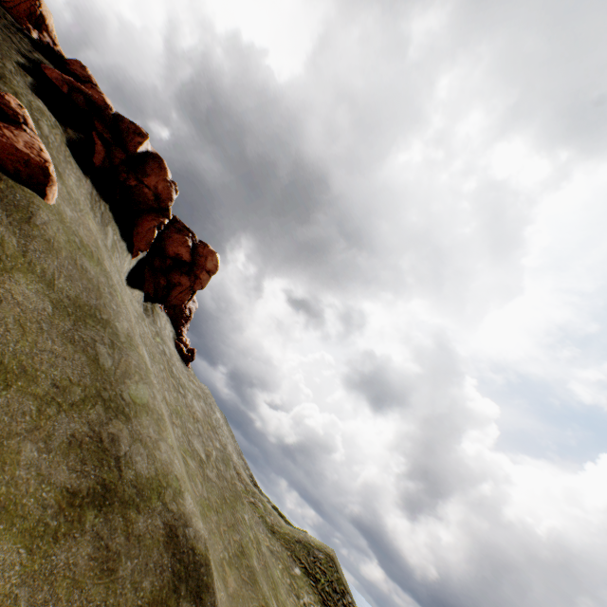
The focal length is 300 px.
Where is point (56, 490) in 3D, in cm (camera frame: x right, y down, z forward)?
(-653, 495, 802)

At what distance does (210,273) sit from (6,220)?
23075mm

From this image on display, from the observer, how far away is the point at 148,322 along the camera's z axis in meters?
23.9

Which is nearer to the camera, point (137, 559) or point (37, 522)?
point (37, 522)

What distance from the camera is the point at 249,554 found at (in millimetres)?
21156

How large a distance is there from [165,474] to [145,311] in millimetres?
15753

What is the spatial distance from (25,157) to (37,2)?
19942mm

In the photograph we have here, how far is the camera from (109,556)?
27.9 ft

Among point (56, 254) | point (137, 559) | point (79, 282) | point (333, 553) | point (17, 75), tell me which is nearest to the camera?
point (137, 559)

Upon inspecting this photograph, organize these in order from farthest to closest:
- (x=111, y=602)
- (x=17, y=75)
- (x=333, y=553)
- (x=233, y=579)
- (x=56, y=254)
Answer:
(x=333, y=553) → (x=233, y=579) → (x=17, y=75) → (x=56, y=254) → (x=111, y=602)

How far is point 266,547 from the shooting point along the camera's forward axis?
31.4 meters

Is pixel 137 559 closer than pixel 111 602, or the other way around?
pixel 111 602

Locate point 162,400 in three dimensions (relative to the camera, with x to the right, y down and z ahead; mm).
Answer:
(-8781, 6061, 18922)

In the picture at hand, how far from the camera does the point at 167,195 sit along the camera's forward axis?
22672 mm

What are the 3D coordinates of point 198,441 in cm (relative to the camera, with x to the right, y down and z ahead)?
(-790, 1040, 2288)

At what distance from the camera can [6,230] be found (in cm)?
931

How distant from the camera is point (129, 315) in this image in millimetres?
16531

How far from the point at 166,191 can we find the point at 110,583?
72.1ft

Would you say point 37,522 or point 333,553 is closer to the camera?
point 37,522

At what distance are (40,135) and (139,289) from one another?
12244 mm

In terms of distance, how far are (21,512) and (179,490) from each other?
680 centimetres

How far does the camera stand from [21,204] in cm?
1015

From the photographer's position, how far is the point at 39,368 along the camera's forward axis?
9.02 meters
